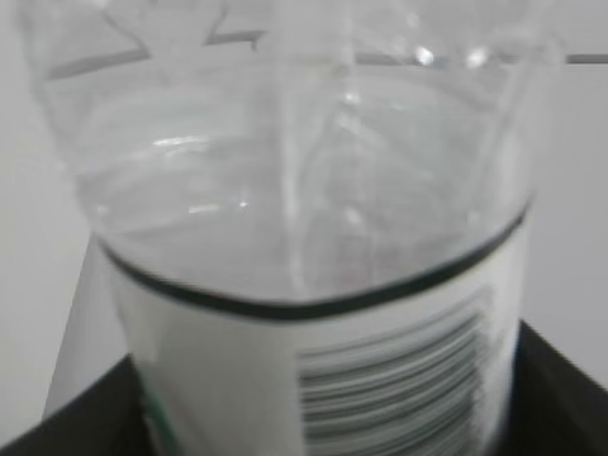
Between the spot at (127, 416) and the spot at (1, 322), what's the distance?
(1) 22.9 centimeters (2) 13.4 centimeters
1

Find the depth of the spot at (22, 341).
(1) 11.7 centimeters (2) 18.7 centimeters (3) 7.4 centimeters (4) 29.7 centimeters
4

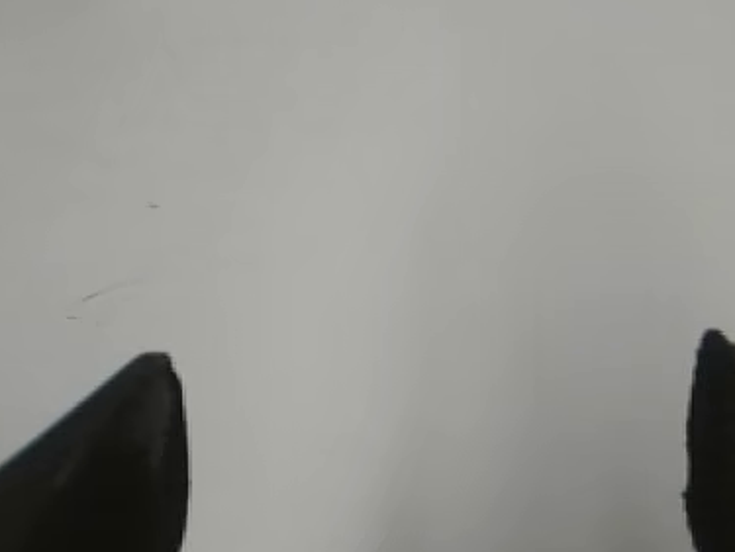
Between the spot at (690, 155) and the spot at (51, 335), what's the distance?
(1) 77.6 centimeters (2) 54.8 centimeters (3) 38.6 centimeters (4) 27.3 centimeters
4

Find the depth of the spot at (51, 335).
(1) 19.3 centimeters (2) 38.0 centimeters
2

